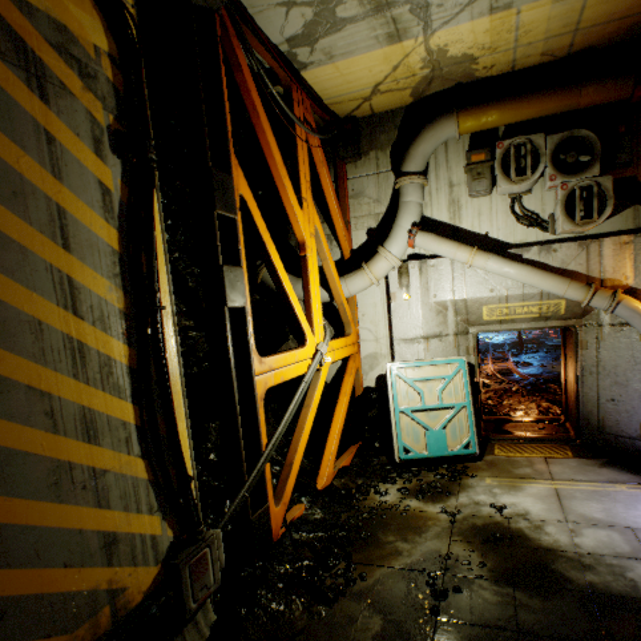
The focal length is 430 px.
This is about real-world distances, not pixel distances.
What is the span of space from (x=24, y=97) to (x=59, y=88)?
0.32 meters

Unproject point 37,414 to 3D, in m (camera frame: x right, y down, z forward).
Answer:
(-1.84, 0.63, 2.81)

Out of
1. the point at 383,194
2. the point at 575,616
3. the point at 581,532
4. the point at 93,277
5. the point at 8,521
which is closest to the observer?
the point at 8,521

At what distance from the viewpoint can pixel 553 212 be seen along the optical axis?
26.4ft

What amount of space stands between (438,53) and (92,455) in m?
7.63

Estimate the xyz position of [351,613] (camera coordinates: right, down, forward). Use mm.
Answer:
(334, 3089, 4184)

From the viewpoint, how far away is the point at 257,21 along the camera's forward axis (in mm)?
6261

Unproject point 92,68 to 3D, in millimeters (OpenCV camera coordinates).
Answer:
(-1744, -1915, 3564)

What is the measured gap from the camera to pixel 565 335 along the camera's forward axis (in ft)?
31.3

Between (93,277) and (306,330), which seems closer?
(93,277)

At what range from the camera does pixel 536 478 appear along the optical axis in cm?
700

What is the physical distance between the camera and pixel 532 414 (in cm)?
1055

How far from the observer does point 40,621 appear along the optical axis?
8.66 ft

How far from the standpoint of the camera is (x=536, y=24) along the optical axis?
6.70 m

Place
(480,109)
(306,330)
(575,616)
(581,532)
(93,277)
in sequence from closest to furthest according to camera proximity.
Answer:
(93,277), (575,616), (581,532), (306,330), (480,109)

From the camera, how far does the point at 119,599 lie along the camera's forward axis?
125 inches

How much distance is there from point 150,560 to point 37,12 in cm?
415

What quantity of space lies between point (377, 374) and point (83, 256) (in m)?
7.14

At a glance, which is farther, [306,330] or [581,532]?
[306,330]

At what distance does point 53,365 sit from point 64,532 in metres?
1.15

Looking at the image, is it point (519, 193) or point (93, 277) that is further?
point (519, 193)

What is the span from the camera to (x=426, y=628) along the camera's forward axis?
152 inches

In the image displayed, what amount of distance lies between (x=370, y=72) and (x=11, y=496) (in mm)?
7839
